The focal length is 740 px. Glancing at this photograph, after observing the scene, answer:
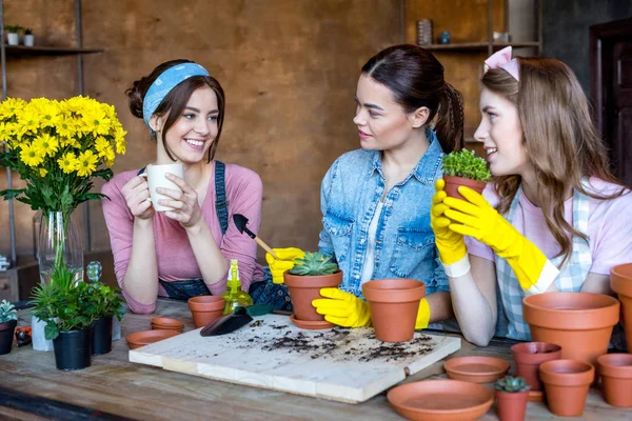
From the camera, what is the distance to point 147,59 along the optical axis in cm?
508

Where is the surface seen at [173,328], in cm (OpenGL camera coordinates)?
(-35, -29, -180)

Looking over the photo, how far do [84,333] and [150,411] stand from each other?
350 mm

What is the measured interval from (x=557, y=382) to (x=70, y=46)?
15.0ft

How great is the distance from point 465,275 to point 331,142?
3.74 metres

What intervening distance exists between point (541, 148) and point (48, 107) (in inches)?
46.3

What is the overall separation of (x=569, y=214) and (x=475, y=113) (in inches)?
166

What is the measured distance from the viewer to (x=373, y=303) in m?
1.53

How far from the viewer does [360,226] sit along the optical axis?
2.27 m

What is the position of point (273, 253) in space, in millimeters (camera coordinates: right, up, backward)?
(-115, -115, -2000)

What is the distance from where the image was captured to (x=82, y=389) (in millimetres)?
1413

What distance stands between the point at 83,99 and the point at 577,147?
1204 mm

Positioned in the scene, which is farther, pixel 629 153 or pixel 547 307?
pixel 629 153

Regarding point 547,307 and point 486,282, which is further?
point 486,282

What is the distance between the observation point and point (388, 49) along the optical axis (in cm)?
222

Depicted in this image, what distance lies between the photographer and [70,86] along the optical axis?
5082 millimetres

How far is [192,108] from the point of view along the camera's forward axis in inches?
94.1

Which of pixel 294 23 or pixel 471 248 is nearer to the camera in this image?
pixel 471 248

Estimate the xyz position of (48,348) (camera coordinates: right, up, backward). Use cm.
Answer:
(-62, -32, -171)

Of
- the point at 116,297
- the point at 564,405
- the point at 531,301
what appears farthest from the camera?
the point at 116,297

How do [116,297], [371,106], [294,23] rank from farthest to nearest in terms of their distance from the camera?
[294,23] → [371,106] → [116,297]

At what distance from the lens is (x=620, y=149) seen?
5.76m

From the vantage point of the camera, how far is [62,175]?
73.9 inches
